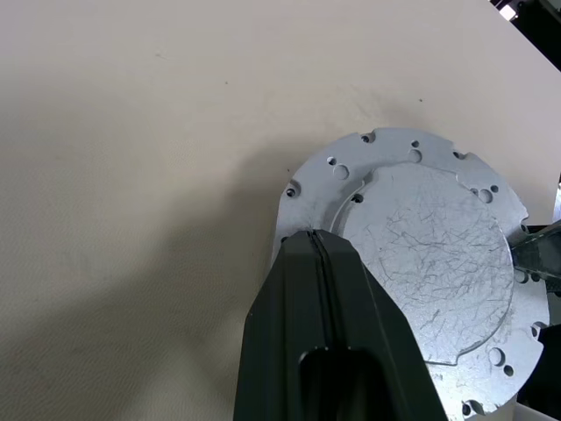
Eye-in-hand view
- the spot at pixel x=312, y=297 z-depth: 6.4 cm.
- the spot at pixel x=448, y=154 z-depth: 12.6 cm.
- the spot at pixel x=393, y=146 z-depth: 12.1 cm.
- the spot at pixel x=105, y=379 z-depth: 9.3 cm.
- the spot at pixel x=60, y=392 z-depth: 8.8 cm.
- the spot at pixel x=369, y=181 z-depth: 11.0 cm.
